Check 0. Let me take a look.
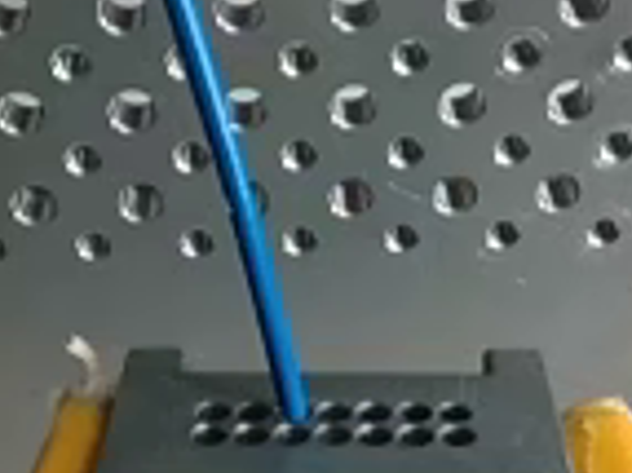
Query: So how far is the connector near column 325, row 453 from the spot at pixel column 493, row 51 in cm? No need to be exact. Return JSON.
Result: {"result_cm": 13}
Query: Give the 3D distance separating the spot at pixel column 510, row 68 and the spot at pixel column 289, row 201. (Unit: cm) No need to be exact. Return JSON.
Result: {"result_cm": 5}
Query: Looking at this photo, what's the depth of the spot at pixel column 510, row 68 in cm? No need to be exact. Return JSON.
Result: {"result_cm": 24}
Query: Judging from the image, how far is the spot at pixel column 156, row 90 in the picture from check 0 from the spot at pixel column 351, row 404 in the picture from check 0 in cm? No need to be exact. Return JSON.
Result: {"result_cm": 13}
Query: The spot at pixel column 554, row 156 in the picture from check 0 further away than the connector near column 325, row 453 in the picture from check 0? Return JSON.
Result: {"result": true}
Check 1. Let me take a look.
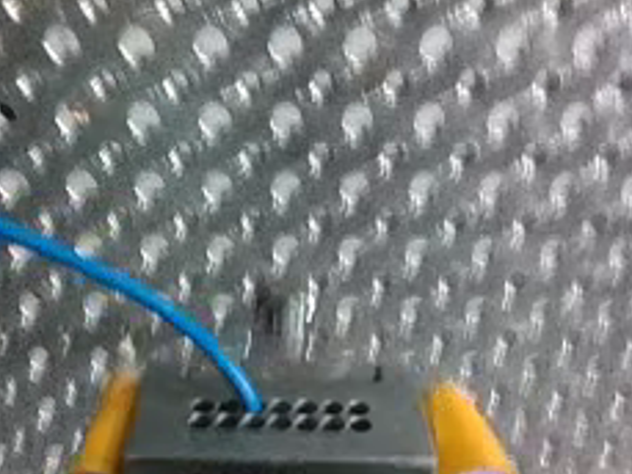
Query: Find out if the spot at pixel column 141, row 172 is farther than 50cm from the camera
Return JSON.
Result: {"result": false}
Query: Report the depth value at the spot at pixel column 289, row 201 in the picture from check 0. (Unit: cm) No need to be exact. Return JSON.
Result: {"result_cm": 25}
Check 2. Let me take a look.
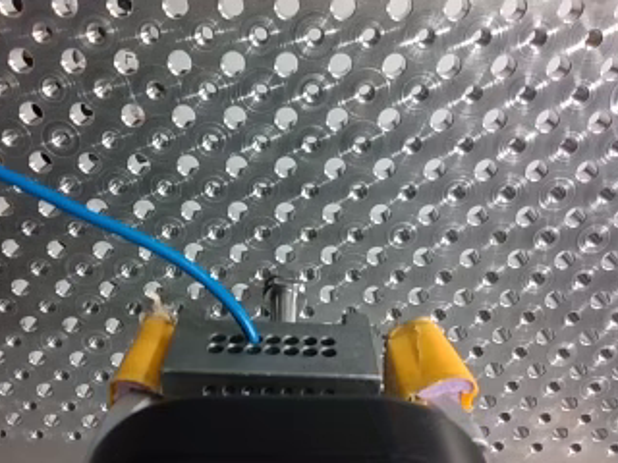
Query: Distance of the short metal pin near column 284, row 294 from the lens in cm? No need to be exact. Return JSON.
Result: {"result_cm": 26}
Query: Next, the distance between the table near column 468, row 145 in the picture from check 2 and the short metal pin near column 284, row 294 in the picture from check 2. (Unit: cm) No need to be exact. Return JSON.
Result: {"result_cm": 10}
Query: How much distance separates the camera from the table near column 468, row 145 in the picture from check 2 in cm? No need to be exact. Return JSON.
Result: {"result_cm": 23}
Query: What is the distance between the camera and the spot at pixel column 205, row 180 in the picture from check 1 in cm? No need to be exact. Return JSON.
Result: {"result_cm": 24}
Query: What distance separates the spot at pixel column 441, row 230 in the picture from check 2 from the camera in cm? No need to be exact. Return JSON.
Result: {"result_cm": 25}
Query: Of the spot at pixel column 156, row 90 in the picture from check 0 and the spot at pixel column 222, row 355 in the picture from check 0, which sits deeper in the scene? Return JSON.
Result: {"result": "spot at pixel column 222, row 355 in the picture from check 0"}
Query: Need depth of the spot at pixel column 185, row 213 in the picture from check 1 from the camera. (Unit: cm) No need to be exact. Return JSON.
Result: {"result_cm": 25}
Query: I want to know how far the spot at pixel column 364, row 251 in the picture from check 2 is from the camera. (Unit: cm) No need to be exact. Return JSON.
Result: {"result_cm": 25}
